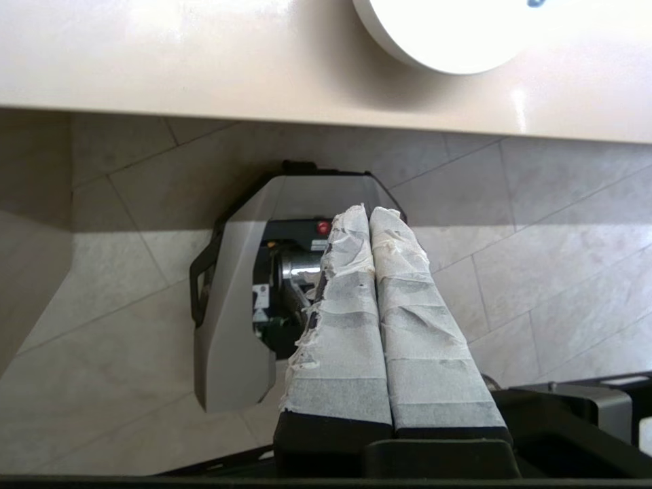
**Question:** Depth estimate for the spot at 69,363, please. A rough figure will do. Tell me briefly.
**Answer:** Along the camera's viewing axis, the spot at 69,363 is 1176 millimetres out.

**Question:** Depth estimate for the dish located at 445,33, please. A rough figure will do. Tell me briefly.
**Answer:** Along the camera's viewing axis, the dish located at 445,33 is 225 millimetres out.

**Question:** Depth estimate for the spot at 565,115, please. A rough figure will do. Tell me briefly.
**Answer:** Along the camera's viewing axis, the spot at 565,115 is 348 millimetres out.

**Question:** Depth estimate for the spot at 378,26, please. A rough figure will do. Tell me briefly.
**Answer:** Along the camera's viewing axis, the spot at 378,26 is 218 millimetres out.

